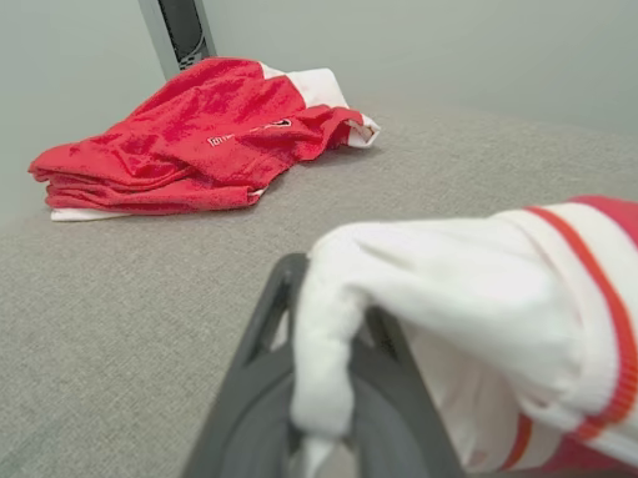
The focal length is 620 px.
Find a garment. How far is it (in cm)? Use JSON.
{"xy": [135, 177], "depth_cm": 42.7}
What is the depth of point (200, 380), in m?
0.276
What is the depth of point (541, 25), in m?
0.686
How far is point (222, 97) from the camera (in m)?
0.511
